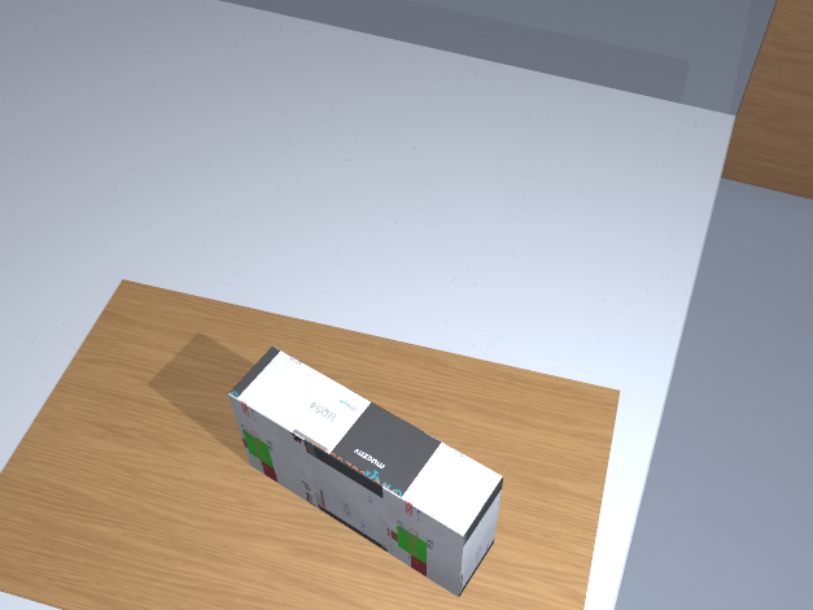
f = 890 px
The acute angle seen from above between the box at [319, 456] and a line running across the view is 34°.
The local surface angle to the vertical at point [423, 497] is 90°.
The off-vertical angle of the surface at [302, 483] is 0°.
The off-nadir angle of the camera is 39°.
